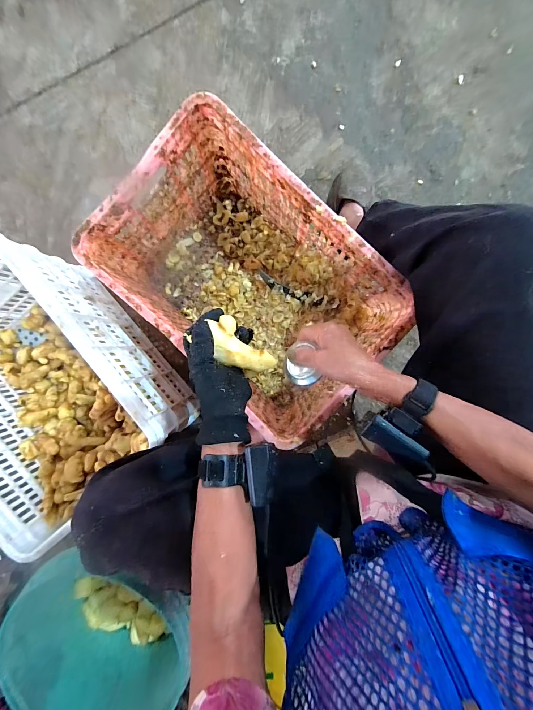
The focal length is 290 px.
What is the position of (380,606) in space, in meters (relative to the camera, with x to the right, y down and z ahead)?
(0.087, 0.192, 0.218)

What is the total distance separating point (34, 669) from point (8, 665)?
0.06 m

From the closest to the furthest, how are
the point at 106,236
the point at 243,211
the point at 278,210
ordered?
the point at 106,236 → the point at 278,210 → the point at 243,211

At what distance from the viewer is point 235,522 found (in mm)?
328

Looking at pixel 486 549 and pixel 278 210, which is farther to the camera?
pixel 278 210

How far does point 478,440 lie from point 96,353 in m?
0.57

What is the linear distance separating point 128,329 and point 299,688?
709mm

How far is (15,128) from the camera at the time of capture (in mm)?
742

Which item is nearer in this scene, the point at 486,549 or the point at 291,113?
the point at 486,549

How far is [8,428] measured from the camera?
2.116ft

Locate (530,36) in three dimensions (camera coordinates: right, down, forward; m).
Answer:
(0.645, -0.780, 0.700)

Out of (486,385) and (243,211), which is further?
(243,211)

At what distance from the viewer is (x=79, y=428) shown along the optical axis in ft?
2.08

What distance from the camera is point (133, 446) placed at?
547 mm

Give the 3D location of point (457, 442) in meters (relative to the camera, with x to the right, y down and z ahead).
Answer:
(0.201, 0.092, 0.300)

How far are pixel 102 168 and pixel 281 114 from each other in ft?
1.55

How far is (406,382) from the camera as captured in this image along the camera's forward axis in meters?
0.32

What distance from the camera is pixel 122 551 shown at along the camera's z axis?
1.098 ft

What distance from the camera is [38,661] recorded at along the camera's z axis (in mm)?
499

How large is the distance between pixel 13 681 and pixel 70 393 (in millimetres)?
501

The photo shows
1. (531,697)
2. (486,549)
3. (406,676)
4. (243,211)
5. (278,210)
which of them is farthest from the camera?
(243,211)

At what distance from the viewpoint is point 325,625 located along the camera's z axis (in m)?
0.25

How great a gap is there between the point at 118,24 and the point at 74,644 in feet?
4.60
